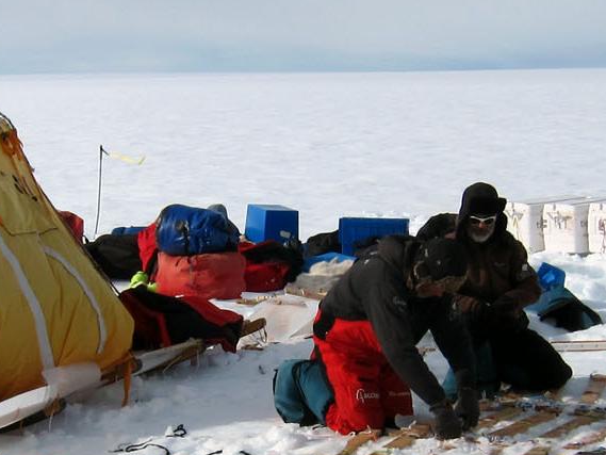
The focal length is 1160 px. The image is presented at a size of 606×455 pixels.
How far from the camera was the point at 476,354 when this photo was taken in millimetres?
6217

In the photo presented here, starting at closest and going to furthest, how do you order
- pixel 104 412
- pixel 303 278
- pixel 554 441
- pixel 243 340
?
pixel 554 441, pixel 104 412, pixel 243 340, pixel 303 278

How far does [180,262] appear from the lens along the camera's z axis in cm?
938

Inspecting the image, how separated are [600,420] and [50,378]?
2790 mm

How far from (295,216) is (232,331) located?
3.98 meters

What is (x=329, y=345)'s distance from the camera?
18.5ft

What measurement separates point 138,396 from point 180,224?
3.06m

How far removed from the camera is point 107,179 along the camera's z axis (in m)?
21.2

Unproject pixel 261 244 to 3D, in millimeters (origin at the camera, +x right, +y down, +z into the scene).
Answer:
(-378, 157, 10510)

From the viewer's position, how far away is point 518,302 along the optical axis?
20.4 feet

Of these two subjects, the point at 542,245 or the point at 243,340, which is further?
the point at 542,245

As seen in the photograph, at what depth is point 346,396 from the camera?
18.3ft

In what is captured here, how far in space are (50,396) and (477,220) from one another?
2.38m

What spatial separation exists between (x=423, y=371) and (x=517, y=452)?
21.2 inches

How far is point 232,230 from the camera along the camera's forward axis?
9563mm

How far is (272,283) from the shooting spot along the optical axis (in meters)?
9.98

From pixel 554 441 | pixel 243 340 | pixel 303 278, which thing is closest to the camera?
pixel 554 441

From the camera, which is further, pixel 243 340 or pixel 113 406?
pixel 243 340

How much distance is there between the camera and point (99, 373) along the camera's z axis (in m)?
6.31

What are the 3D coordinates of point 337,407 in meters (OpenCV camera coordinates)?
(0.16, 0.87, 5.60)

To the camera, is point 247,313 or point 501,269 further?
point 247,313

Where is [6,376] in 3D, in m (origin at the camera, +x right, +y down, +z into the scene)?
(-1.56, 0.78, 6.03)

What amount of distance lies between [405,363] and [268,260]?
16.9 feet
